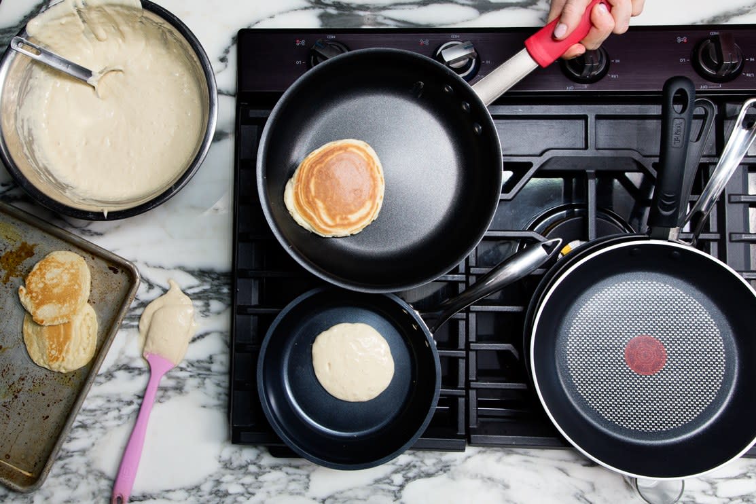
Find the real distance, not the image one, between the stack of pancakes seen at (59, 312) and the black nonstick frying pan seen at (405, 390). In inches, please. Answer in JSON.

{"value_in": 15.8}

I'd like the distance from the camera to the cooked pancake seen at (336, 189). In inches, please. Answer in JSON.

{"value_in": 30.1}

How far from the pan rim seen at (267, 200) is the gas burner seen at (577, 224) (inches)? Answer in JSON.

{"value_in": 14.2}

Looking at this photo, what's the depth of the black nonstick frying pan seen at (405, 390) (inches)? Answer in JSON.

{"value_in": 32.4}

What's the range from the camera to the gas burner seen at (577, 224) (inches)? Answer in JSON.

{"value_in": 32.5}

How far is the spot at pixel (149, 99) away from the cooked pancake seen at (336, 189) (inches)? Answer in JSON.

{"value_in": 9.0}

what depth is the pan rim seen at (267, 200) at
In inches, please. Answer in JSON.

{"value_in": 29.2}

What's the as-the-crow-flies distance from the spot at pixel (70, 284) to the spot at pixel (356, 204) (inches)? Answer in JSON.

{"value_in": 13.4}

